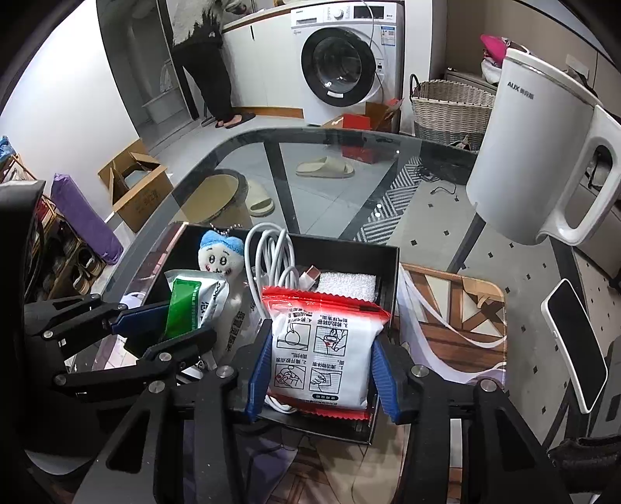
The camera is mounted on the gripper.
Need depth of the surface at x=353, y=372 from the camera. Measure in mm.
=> 100 mm
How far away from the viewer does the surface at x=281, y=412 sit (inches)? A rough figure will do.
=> 5 in
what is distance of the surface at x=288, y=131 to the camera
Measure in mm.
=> 432 mm
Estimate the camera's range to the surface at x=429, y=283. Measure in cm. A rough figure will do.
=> 21 cm
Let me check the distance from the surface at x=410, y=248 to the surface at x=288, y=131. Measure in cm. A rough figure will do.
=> 36 cm
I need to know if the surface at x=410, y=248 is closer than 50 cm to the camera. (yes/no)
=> Yes
